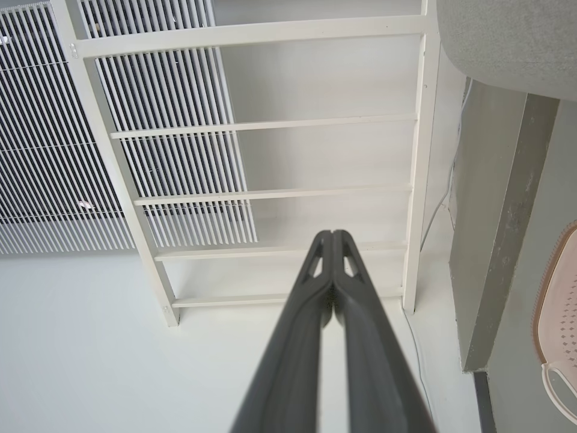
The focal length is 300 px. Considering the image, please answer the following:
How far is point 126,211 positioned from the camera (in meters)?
0.917

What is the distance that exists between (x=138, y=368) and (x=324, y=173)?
949mm

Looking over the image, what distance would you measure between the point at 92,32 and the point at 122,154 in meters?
0.302

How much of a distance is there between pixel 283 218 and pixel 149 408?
2.581 ft

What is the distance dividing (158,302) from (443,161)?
1148 mm

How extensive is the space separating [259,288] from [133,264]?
1.745 ft

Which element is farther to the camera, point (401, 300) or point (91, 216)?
point (91, 216)

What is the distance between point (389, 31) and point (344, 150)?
0.417m

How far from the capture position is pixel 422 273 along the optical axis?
1.012 m

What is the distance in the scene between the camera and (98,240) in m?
1.251

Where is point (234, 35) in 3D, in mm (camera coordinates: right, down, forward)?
(-124, -424, 695)

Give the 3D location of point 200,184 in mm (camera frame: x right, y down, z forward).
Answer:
(-254, -95, 900)

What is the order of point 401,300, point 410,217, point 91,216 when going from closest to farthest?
point 410,217
point 401,300
point 91,216

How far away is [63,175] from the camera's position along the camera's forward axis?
1112 mm

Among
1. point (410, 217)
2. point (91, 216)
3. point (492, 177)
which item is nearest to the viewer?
point (492, 177)

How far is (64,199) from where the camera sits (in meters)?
1.167

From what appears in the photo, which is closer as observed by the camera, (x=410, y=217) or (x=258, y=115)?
(x=410, y=217)

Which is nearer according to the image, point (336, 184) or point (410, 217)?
point (410, 217)

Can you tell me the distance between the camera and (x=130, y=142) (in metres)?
0.864

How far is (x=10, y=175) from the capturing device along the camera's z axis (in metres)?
1.135

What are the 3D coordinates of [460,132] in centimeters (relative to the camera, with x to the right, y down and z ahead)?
(54.5, -26.7, 86.9)

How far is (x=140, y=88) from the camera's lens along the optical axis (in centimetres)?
80.0

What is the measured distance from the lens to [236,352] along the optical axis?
1.045m
